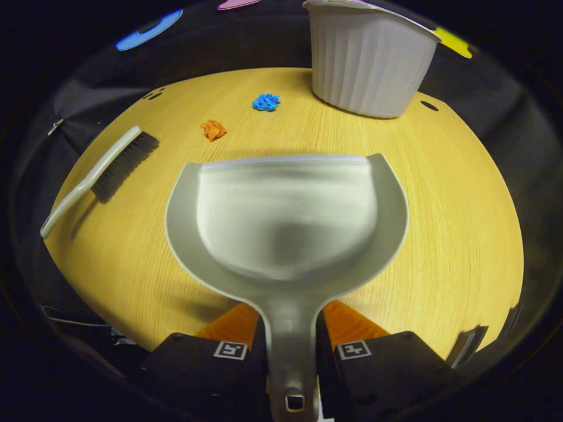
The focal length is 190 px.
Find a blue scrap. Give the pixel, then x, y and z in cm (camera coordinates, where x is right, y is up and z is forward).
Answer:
[265, 101], at (-2.7, 19.8, 25.1)

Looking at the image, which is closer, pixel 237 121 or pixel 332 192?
pixel 332 192

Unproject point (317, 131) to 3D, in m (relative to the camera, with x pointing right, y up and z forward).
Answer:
(0.047, 0.122, 0.229)

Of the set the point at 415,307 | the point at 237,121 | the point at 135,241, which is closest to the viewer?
the point at 415,307

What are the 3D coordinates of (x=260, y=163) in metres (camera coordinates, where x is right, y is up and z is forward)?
(-0.021, 0.052, 0.177)

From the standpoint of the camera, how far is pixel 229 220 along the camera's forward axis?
17.5cm

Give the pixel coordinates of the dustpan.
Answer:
[284, 217]

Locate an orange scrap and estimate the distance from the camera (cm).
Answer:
[213, 129], 23.0 cm

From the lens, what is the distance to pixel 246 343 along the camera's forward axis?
74mm

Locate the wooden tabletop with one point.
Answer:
(454, 223)

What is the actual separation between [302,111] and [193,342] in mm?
325

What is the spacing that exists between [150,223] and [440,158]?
422 mm

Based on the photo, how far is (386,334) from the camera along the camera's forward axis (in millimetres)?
69

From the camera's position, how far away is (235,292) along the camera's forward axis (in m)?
0.12

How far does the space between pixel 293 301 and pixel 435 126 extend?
0.42m

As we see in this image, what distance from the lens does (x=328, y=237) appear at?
0.527 feet

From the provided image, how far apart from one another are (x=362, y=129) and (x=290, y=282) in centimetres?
24.4

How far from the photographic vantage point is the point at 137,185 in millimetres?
212

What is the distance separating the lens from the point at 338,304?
0.11 m

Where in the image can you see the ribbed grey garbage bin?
[369, 58]

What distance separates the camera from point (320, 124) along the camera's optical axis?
23.6 cm

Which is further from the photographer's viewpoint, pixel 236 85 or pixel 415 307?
pixel 236 85
